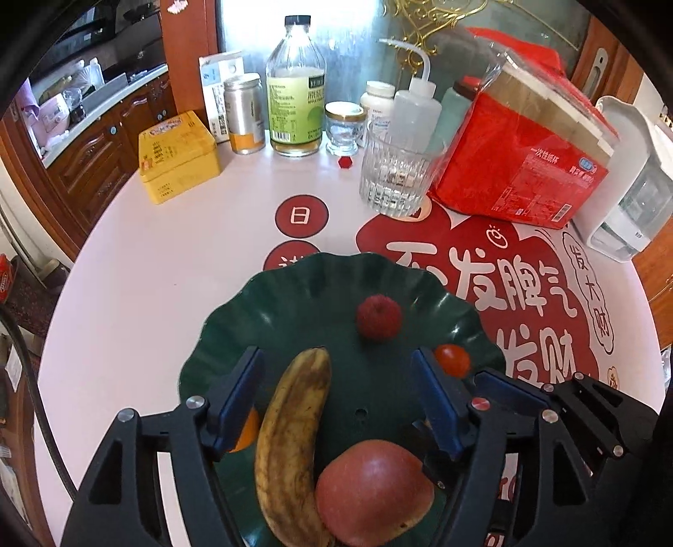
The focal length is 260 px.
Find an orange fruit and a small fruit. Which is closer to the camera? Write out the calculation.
Orange fruit: pixel (253, 430), depth ≈ 13.4 cm
Small fruit: pixel (379, 314), depth ≈ 18.0 cm
Comparison: 13.4 < 18.0
Closer to the camera: orange fruit
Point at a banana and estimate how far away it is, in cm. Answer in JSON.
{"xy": [286, 441], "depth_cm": 12.5}
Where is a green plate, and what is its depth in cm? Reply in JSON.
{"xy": [288, 310], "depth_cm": 19.1}
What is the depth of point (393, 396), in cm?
17.1
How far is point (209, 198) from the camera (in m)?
0.270
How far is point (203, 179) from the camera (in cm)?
28.1
